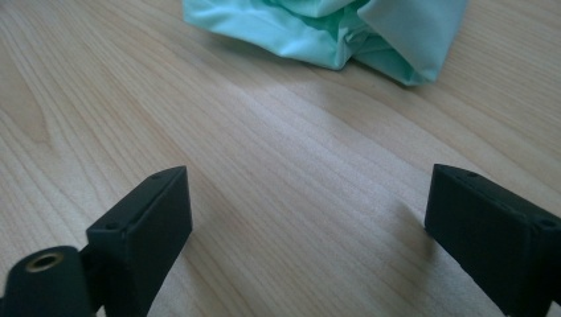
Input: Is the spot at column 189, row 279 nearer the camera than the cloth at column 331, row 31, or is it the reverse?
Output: the spot at column 189, row 279
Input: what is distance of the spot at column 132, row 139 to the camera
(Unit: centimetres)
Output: approx. 12.1 cm
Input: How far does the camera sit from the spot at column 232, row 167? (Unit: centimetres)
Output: approx. 11.4 cm
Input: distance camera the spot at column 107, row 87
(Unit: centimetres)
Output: approx. 13.4 cm
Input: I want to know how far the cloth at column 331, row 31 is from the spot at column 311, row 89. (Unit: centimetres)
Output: approx. 2.8 cm
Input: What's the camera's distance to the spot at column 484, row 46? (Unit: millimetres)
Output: approx. 141 mm
